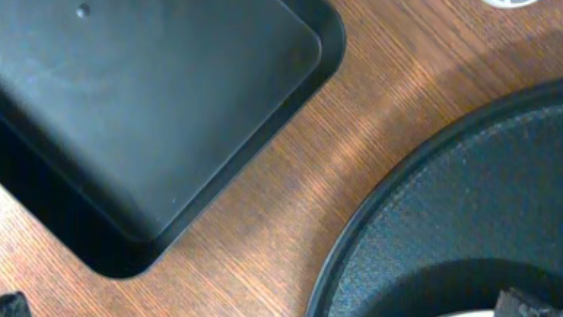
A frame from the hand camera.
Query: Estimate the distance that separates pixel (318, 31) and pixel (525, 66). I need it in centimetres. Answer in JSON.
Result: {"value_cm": 12.0}
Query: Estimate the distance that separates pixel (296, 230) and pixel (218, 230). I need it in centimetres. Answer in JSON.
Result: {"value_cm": 4.8}
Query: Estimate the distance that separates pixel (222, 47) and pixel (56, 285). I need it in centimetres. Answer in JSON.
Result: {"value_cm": 18.4}
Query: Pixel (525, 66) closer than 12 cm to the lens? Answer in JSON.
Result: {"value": false}
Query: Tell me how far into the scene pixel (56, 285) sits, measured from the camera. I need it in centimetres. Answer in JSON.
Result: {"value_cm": 29.8}
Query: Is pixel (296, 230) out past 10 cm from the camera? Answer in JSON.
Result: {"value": true}
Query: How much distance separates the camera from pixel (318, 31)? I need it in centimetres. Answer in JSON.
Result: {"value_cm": 27.1}
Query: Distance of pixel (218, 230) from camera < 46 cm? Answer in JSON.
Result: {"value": true}
